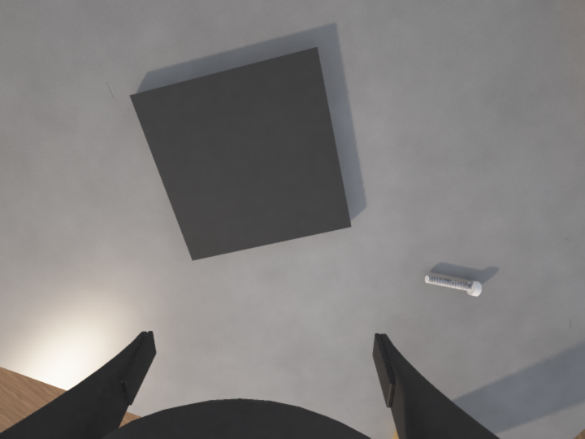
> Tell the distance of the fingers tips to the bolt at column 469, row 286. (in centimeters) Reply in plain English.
Distance from the fingertips to the bolt at column 469, row 286: 15.8 cm.
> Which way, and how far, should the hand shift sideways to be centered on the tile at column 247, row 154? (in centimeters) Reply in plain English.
Seen from the wrist camera, the tile at column 247, row 154 is offset from the fingertips by 1.5 cm left.
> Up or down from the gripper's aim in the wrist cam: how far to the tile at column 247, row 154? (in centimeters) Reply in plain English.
In the eye-in-hand camera, the up/down gap between the gripper's aim and the tile at column 247, row 154 is 5.1 cm up.
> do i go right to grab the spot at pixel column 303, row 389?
Yes.
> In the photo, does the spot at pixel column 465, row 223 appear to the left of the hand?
No.
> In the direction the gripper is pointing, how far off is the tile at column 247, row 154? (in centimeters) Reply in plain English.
Looking down the gripper's axis, the fingertips are behind the tile at column 247, row 154 by 9.1 cm.
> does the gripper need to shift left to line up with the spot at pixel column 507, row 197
No.
